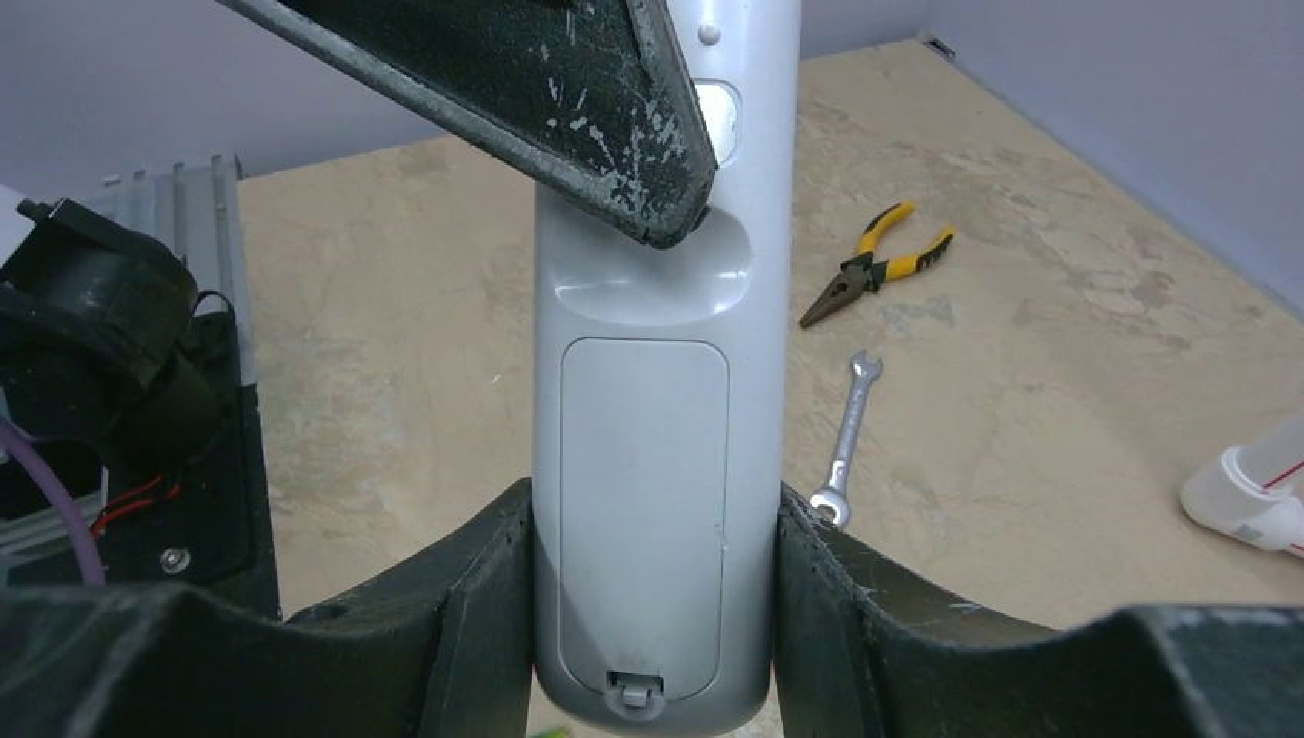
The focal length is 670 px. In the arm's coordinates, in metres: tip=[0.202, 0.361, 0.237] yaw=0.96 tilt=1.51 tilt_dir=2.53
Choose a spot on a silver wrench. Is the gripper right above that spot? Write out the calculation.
Silver wrench: pixel (866, 372)
Going straight down, the gripper lands at: (655, 495)
Gap right in the picture ~ 0.140 m
Gap up in the picture ~ 0.212 m
Picture right, in the arm's axes = (cos(yaw), sin(yaw)) = (cos(0.96), sin(0.96)) = (0.574, 0.819)
Picture up, in the arm's axes = (-sin(yaw), cos(yaw)) = (-0.819, 0.574)
Move = gap right * picture right + gap up * picture up = 0.140 * (0.574, 0.819) + 0.212 * (-0.819, 0.574) = (-0.093, 0.236) m
Target = tip + move = (0.202, 0.361) + (-0.093, 0.236) = (0.109, 0.597) m
Distance to move = sqrt((-0.093)**2 + 0.236**2) = 0.254 m
Lined up (within 0.02 m)? 0.254 >= 0.02, so no
